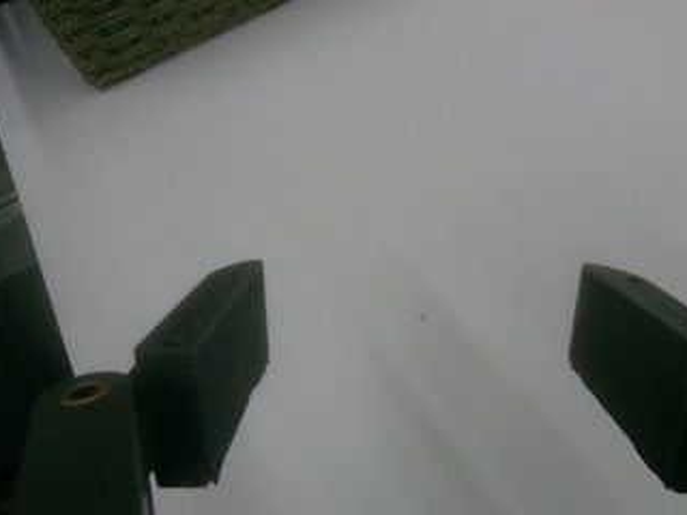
**Please compare point column 642, row 146 and point column 174, row 432 and say which is nearer to the camera.**
point column 174, row 432

**How far away from the viewer does point column 168, row 213 sit?**
about 10.2 inches

**camera distance: point column 436, row 288 less than point column 685, row 59? (Y/N)**
Y

**Give the depth of point column 76, row 86 relative to the camera.**
about 13.4 inches

